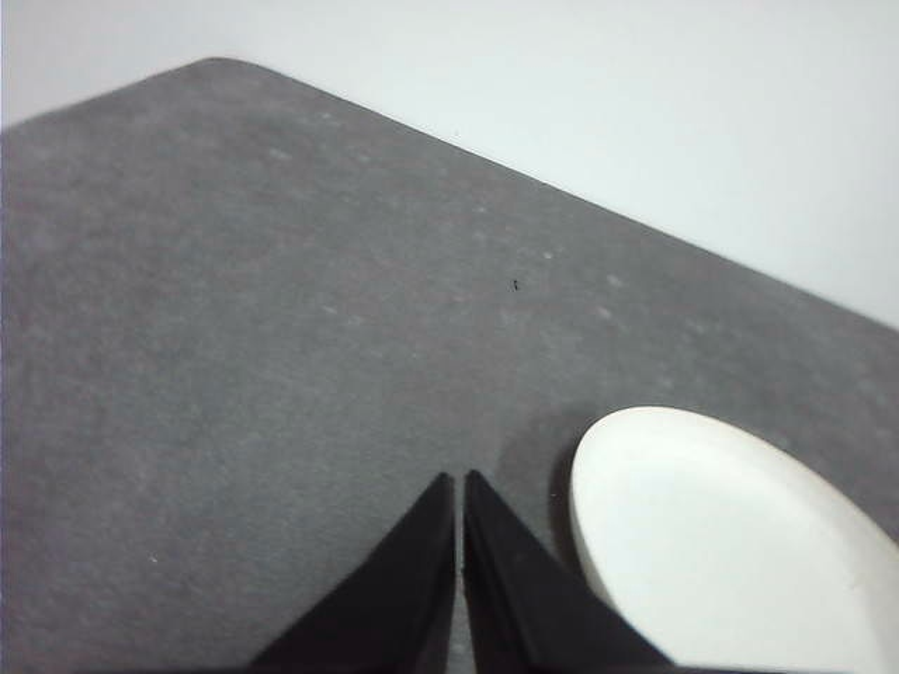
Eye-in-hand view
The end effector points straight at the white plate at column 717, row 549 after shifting thirteen centimetres to the right and fourteen centimetres down.
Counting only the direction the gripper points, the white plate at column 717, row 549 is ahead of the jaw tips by sixteen centimetres.
